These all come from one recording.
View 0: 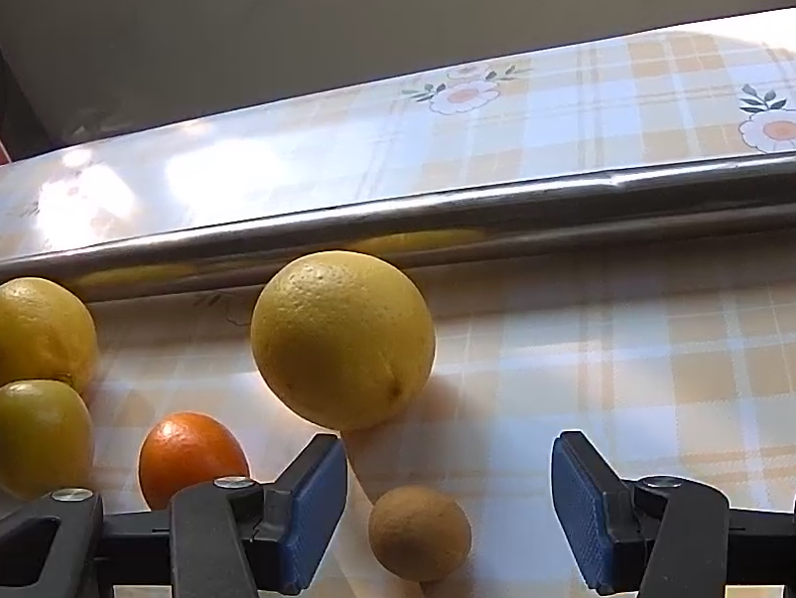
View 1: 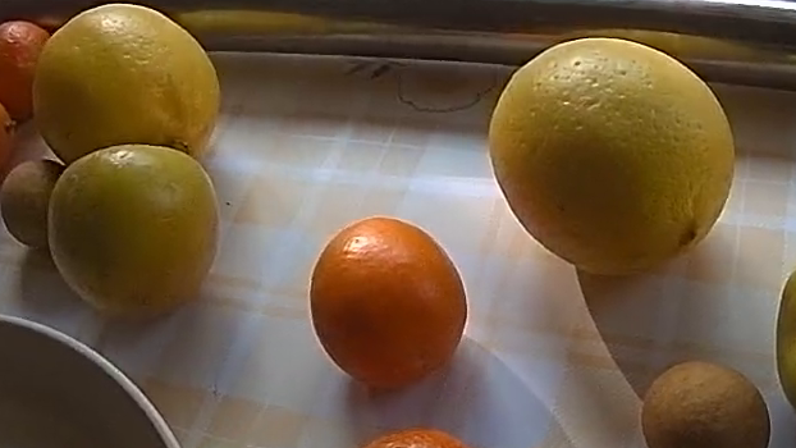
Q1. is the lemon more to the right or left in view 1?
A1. Left.

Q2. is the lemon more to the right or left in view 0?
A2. Left.

